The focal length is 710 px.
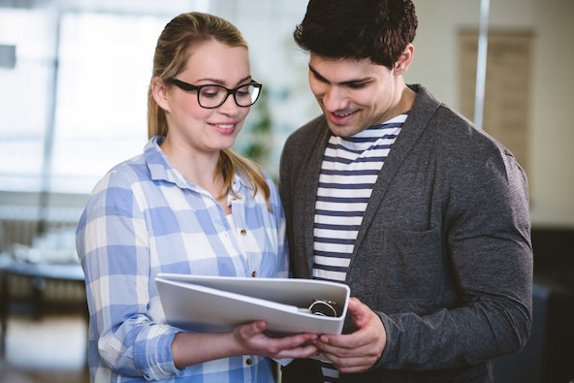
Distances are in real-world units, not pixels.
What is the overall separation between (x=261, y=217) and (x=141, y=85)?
5.15m

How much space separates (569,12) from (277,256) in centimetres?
534

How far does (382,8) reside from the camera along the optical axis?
5.25ft

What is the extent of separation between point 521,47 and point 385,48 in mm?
5061

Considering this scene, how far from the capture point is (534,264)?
5670 mm

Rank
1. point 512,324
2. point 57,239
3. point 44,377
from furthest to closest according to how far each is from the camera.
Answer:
point 57,239, point 44,377, point 512,324

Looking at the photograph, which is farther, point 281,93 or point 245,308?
point 281,93

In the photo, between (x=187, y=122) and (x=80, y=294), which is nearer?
(x=187, y=122)

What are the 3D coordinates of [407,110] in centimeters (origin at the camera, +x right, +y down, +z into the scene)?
(30, -21, 179)

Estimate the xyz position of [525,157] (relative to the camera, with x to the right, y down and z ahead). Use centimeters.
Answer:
(210, -30, 627)

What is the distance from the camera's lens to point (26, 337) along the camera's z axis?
217 inches

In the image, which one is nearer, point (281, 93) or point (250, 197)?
point (250, 197)

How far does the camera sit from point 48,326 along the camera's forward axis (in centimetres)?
591

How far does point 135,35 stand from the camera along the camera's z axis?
658 cm

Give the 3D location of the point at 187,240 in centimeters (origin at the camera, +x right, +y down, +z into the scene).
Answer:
(-22, 11, 158)

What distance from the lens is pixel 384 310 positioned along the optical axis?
1.69 metres

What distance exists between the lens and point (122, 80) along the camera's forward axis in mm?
6590

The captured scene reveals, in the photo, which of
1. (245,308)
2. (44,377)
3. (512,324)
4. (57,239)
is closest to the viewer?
(245,308)

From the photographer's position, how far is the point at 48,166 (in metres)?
6.63

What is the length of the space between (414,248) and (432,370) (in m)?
0.30

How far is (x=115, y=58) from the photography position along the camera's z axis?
6.57m

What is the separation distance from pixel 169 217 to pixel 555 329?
314cm

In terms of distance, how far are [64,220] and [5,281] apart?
935mm
